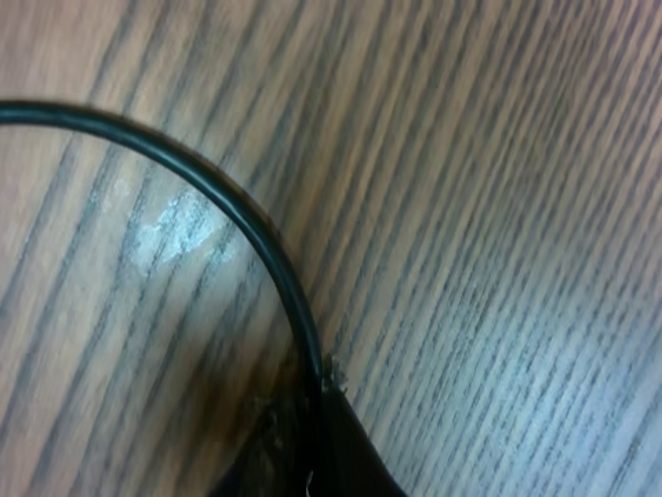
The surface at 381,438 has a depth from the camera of 10.0 cm.
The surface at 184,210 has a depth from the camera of 9.0 cm.
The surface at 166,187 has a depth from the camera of 8.9 cm.
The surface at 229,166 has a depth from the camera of 8.9 cm.
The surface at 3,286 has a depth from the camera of 8.9 cm.
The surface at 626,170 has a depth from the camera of 9.4 cm.
